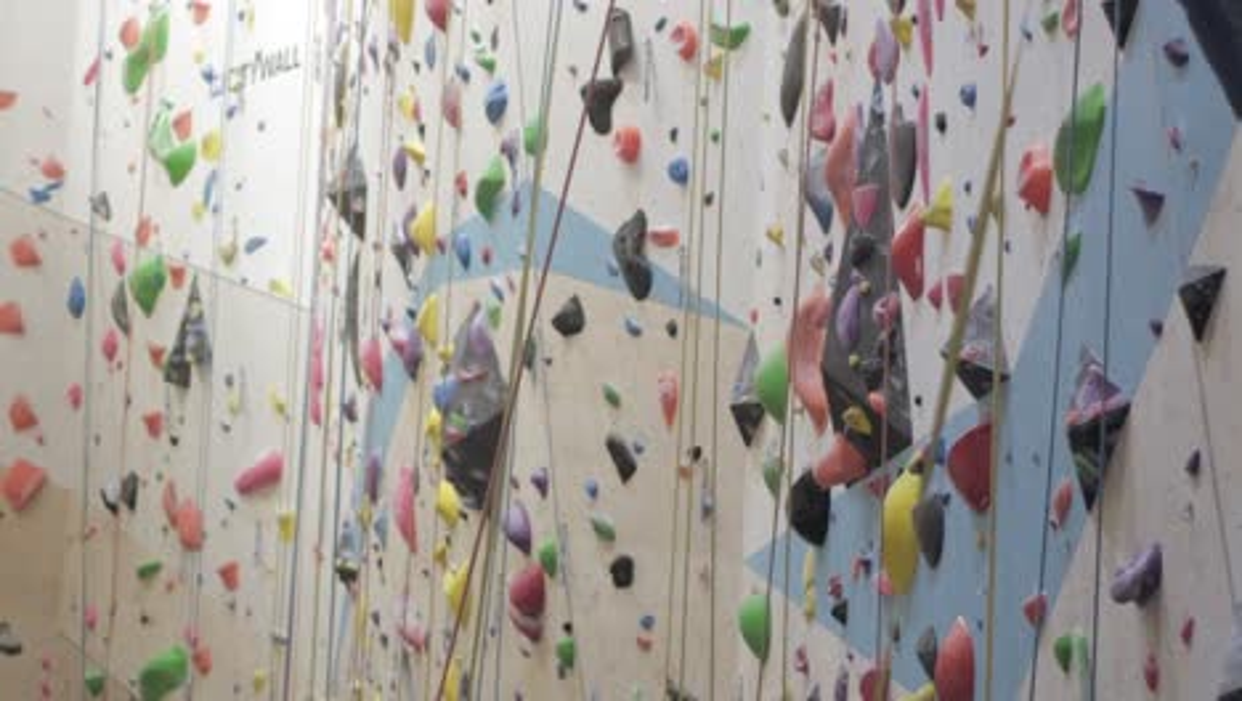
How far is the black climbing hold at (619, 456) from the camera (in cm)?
648.5
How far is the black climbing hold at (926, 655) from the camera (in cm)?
508.5
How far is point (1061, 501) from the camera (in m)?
4.584
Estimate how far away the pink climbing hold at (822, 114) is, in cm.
564.7
